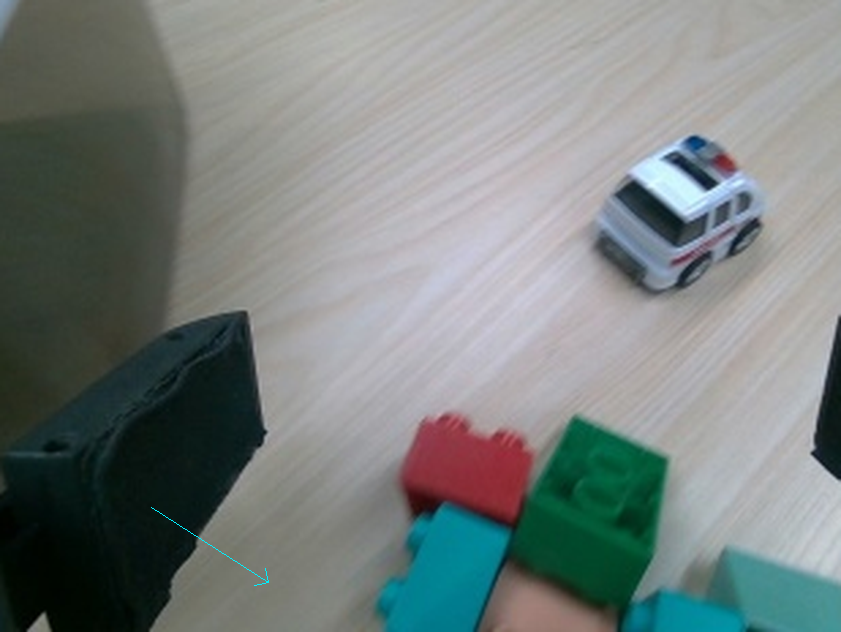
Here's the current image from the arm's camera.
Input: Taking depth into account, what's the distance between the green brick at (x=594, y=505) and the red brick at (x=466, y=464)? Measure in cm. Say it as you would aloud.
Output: Three centimetres
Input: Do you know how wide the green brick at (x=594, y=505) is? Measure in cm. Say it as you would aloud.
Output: Three centimetres
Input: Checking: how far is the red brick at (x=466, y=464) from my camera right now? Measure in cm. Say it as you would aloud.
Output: Fifteen centimetres
